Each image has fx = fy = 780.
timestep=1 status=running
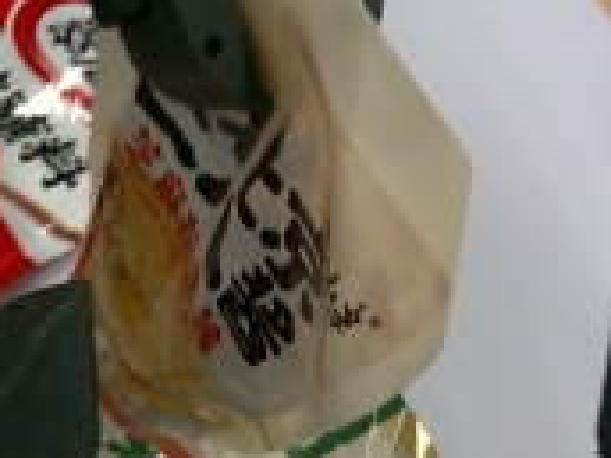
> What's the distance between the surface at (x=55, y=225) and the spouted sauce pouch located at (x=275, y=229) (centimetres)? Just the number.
19.5
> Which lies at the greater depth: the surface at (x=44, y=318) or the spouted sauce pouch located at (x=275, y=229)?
spouted sauce pouch located at (x=275, y=229)
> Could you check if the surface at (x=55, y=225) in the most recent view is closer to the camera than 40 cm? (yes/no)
yes
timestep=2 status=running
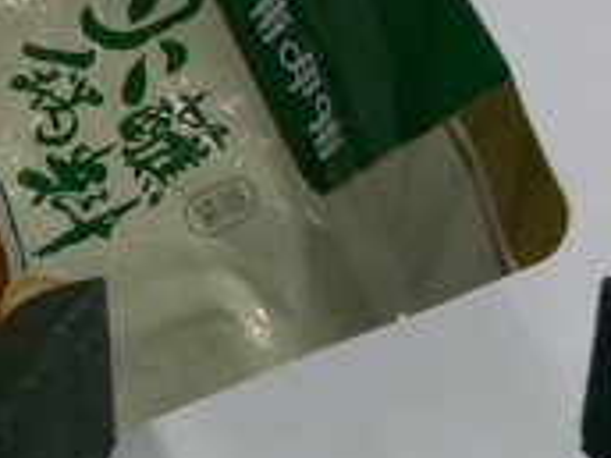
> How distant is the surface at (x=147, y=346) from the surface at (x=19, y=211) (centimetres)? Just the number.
4.3
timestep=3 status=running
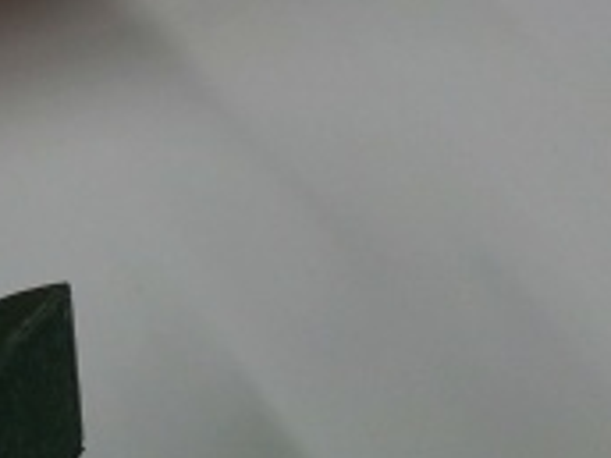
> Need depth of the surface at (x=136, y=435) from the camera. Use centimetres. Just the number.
14.2
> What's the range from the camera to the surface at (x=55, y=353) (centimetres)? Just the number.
8.8
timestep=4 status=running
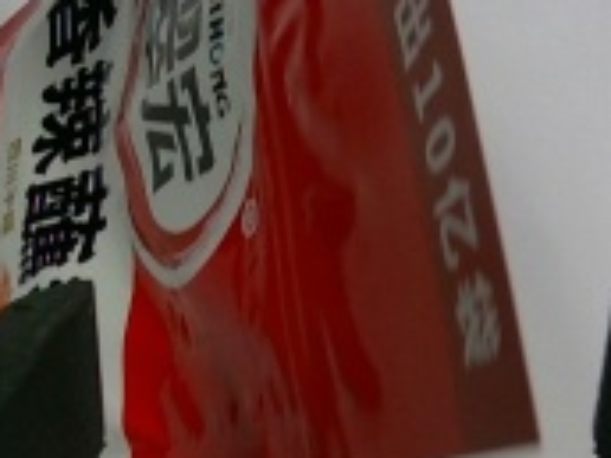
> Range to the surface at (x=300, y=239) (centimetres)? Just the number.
11.0
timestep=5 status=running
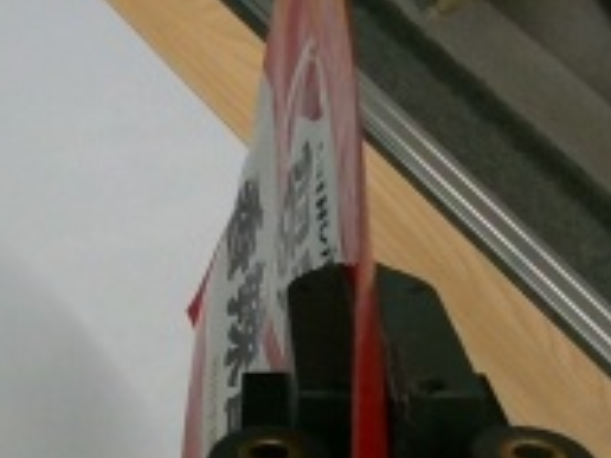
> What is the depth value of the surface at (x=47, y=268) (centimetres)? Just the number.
39.2
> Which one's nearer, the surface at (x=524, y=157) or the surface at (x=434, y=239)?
surface at (x=434, y=239)
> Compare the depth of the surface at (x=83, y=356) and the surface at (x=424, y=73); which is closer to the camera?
surface at (x=83, y=356)
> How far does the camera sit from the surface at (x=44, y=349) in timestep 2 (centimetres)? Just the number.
7.7
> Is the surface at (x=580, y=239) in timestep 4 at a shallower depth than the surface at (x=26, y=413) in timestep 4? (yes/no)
no
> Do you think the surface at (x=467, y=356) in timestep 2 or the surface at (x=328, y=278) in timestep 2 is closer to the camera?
surface at (x=328, y=278) in timestep 2
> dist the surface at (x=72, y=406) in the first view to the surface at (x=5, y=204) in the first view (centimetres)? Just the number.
22.0
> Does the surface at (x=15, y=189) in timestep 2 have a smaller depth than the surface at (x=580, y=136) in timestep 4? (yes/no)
yes
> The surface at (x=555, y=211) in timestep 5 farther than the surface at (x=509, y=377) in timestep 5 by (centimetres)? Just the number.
93.1
